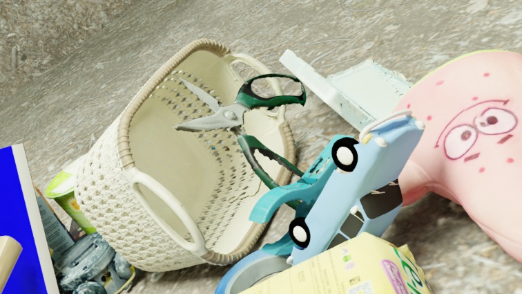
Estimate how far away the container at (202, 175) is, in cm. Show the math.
Edges: (269, 70), (117, 251)
Physical size ≈ 24.6 cm
Size in the image = √((269 − 117)² + (251 − 70)²) = 236 px
Focal length ≈ 630 px
Distance from the camera = focal length × physical size / size in the image = 630 × 24.6 / 236 = 65.7 cm
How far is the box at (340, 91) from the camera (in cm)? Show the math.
Edges: (286, 49), (372, 122)
Physical size ≈ 12.9 cm
Size in the image = √((372 − 286)² + (122 − 49)²) = 113 px
Distance from the camera = focal length × physical size / size in the image = 630 × 12.9 / 113 = 71.9 cm
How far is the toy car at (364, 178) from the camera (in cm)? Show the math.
Edges: (409, 111), (288, 263)
Physical size ≈ 14.1 cm
Size in the image = √((409 − 288)² + (263 − 111)²) = 194 px
Distance from the camera = focal length × physical size / size in the image = 630 × 14.1 / 194 = 45.8 cm
